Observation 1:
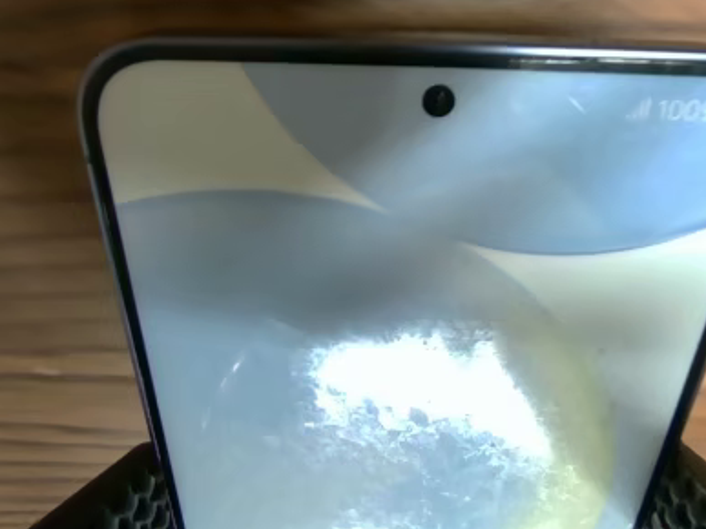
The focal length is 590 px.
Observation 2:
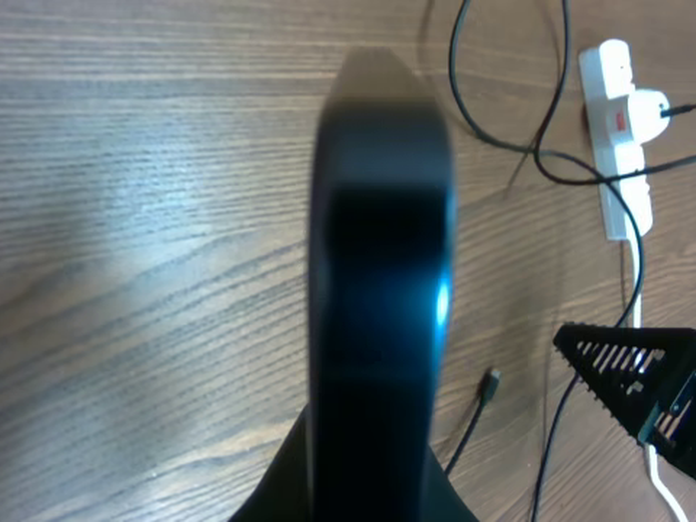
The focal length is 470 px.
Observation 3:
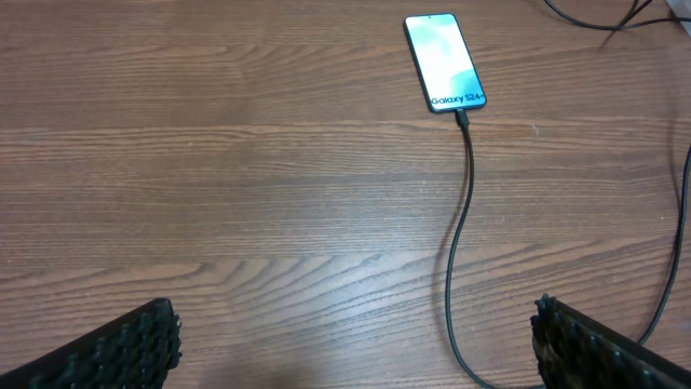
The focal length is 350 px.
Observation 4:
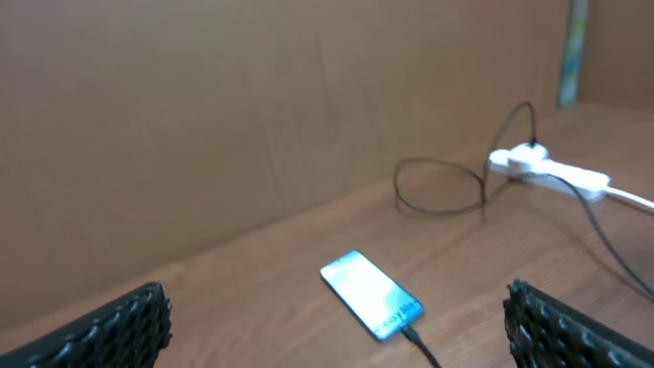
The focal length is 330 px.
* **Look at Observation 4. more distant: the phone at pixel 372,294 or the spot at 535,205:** spot at 535,205
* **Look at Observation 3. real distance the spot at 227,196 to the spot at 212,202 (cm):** 1.7
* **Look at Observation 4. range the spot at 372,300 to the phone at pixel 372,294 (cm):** 1.0
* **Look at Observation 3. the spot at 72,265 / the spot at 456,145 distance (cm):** 43.5
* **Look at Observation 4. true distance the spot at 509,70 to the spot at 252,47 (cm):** 62.8
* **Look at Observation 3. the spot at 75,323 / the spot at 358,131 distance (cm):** 35.0
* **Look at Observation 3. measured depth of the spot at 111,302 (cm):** 33.8
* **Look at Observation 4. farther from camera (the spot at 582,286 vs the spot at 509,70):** spot at 509,70
